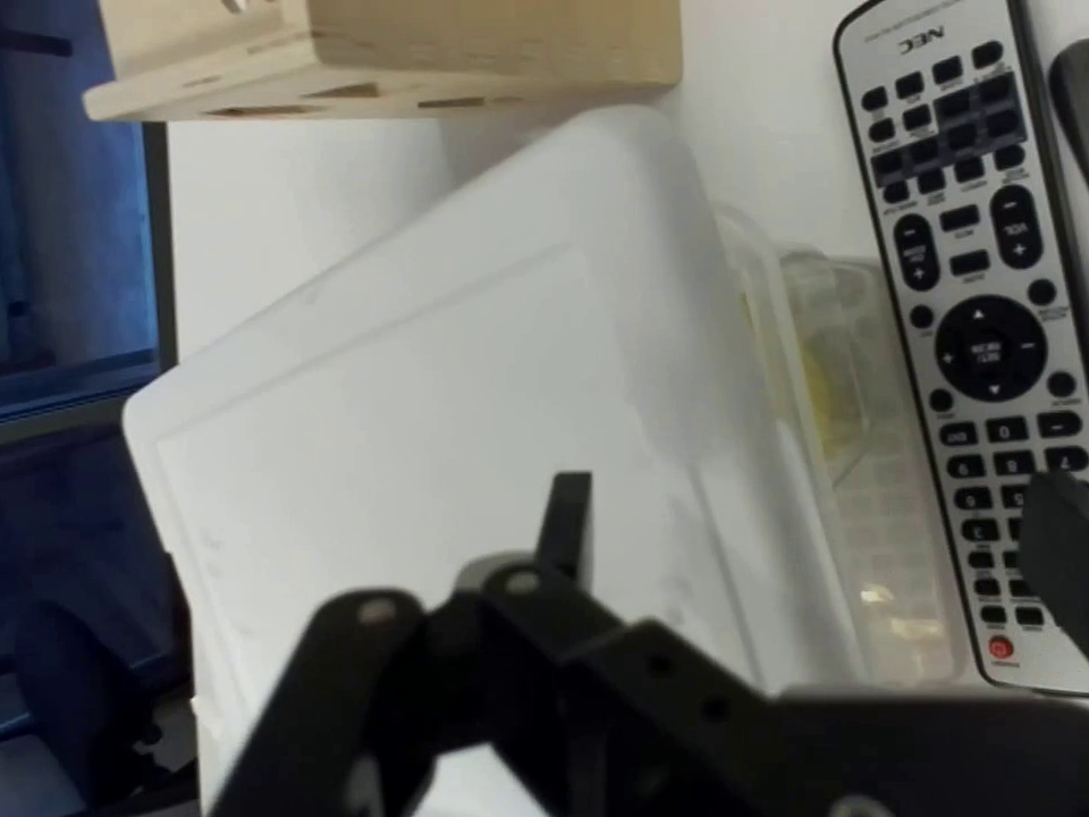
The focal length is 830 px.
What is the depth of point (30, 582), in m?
2.672
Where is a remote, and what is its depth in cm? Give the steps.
Pixel: (988, 345)
Edges: (908, 367), (1084, 327)
Apparent size = sqrt((1084 - 908)^2 + (367 - 327)^2) = 180 px
Physical size: about 4.8 cm
Distance = focal length * physical size / apparent size = 830 * 4.8 / 180 = 22.1 cm
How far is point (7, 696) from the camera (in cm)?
217.6
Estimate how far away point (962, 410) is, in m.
0.247
